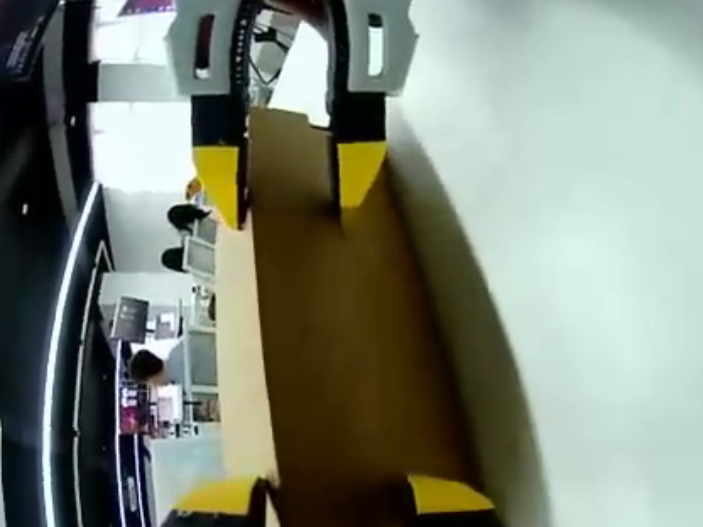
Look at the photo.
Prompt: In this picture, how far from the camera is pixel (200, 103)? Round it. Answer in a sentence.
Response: The range from the camera to pixel (200, 103) is 13 centimetres.

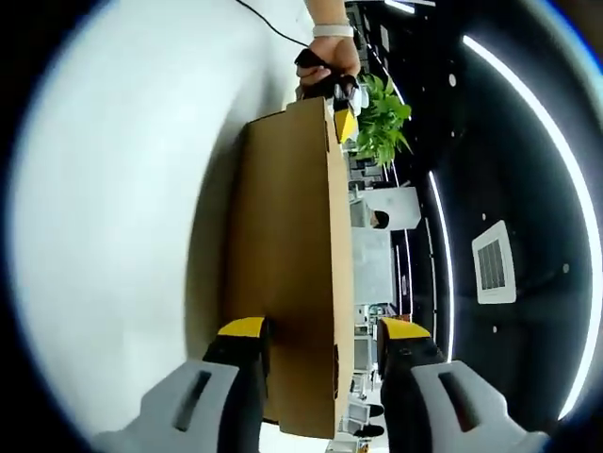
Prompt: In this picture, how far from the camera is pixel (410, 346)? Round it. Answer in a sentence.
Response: The range from the camera to pixel (410, 346) is 7 centimetres.

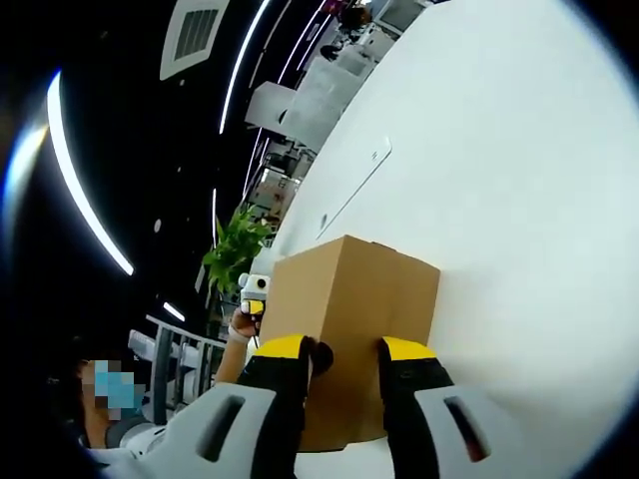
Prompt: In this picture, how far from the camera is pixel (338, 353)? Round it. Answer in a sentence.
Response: The range from the camera to pixel (338, 353) is 10 centimetres.

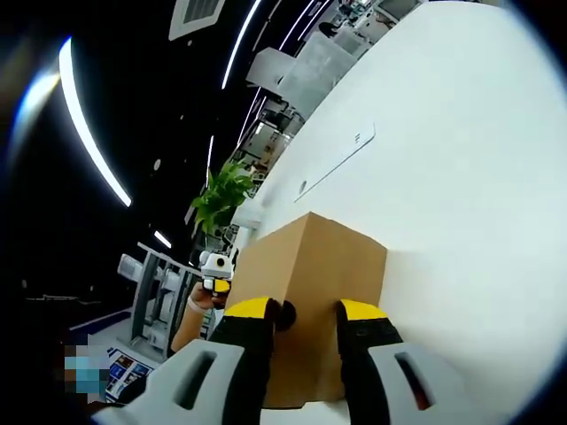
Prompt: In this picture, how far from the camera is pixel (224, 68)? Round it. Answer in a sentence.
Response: The range from the camera to pixel (224, 68) is 299 centimetres.

